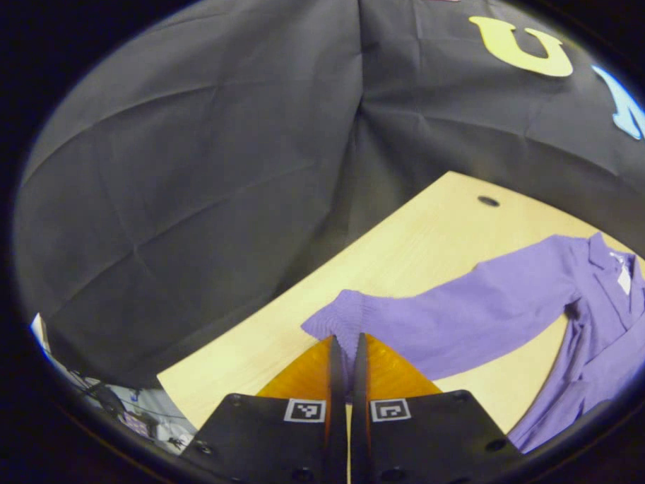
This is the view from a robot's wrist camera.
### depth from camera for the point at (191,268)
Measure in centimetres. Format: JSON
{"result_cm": 62.8}

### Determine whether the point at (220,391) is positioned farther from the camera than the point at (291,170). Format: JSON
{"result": false}

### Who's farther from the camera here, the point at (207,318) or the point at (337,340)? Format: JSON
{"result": "point at (207,318)"}

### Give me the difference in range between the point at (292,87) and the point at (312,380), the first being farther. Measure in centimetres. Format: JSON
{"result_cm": 50.9}

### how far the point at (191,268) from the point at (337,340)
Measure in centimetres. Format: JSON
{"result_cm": 65.7}

